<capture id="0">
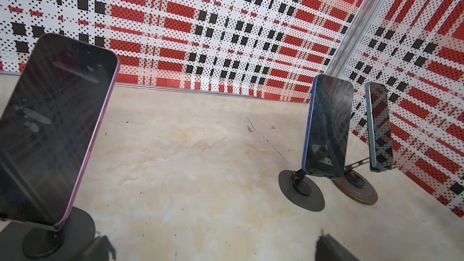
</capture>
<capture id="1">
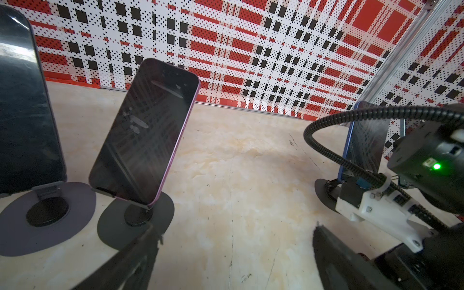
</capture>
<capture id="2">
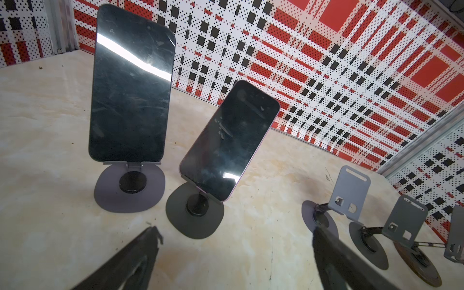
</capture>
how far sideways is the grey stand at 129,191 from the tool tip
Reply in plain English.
The horizontal offset in the image from the tool tip to the grey stand at 129,191 is 0.140 metres to the left.
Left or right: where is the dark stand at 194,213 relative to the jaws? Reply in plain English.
Compared with the jaws, the dark stand at 194,213 is off to the left.
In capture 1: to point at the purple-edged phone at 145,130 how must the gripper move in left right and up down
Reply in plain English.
The horizontal and vertical correction to target the purple-edged phone at 145,130 is 0.096 metres to the left and 0.020 metres up.
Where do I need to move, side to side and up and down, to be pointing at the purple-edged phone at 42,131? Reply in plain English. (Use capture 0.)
For a straight-on approach to the purple-edged phone at 42,131, shift the end effector 0.137 metres to the left and 0.004 metres up.
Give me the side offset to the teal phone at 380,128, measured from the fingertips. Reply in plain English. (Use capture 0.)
The lateral shift required before the jaws line up with the teal phone at 380,128 is 0.309 metres to the right.
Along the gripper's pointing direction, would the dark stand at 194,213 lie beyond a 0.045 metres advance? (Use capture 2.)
yes
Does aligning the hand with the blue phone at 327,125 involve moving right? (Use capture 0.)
yes
